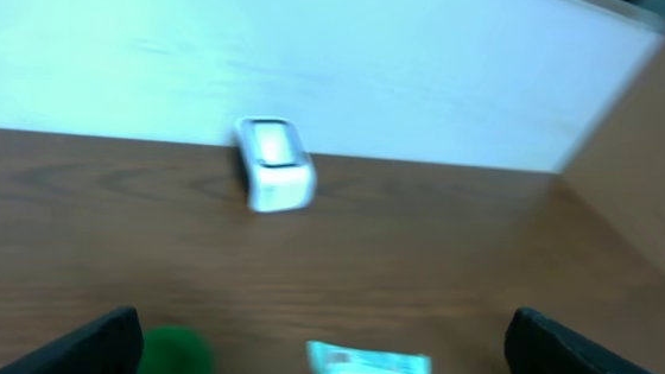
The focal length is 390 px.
**Question:** Answer this for the image: the spot at pixel 84,137 closer to the camera than the spot at pixel 375,176? Return a boolean.
**Answer:** True

**Question:** Find the distance between the spot at pixel 540,356 and the camera. Use centimetres. Just the number.
**Answer:** 8.2

**Question:** Is the distance from the camera to the spot at pixel 645,292 smaller than the distance from the camera to the spot at pixel 235,234? Return a boolean.
**Answer:** False

**Question:** nearer the camera? the spot at pixel 501,4 or the spot at pixel 206,184
**Answer:** spot at pixel 206,184

**Question:** Tell me how far it is between the spot at pixel 235,234 and the spot at pixel 206,184. Use centimetres. Just the number.
**Answer:** 9.9

**Question:** If I drew a straight line from the spot at pixel 540,356 to the spot at pixel 501,4, how long would it be, in centimetres? Just the number.
**Answer:** 68.3

